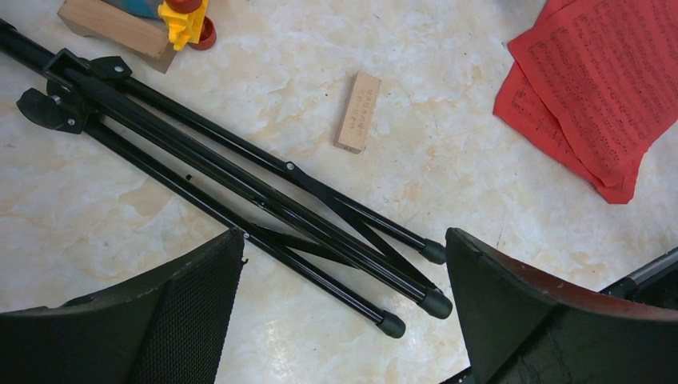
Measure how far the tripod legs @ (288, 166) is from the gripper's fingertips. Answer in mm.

147 millimetres.

